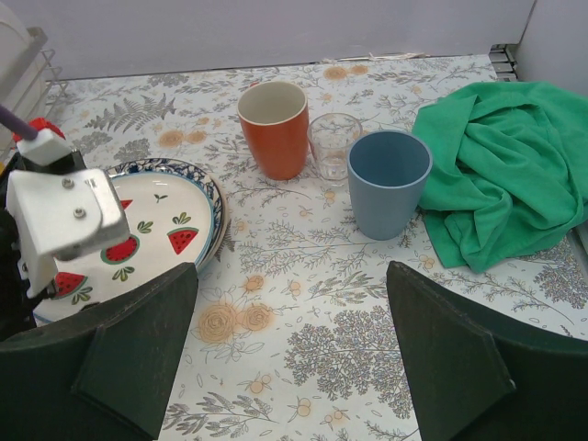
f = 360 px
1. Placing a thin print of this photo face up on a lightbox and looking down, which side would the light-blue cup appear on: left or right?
right
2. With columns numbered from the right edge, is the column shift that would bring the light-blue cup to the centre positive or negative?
positive
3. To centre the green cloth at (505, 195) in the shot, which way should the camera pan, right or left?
right
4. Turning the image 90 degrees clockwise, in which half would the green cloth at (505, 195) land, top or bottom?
bottom
